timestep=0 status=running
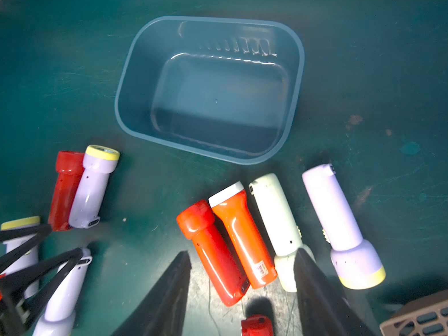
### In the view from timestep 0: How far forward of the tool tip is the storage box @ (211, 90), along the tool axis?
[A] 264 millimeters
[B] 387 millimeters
A

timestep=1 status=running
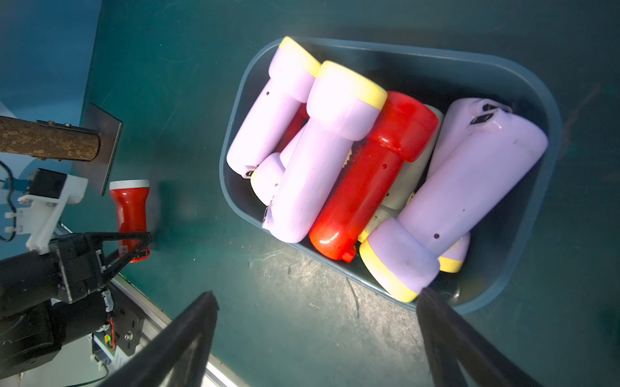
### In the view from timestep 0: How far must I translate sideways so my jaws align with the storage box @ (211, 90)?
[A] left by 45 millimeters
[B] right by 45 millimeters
A

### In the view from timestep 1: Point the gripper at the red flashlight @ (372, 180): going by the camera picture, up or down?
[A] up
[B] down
A

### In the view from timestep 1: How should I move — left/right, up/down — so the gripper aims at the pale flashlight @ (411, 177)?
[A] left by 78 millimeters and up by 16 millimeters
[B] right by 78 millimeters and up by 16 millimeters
B

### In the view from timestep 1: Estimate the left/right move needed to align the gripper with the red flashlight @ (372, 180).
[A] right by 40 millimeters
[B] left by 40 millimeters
A

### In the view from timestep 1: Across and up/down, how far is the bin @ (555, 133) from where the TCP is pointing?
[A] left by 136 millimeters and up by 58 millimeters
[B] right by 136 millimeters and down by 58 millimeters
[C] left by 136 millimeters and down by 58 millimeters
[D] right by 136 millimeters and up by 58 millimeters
D

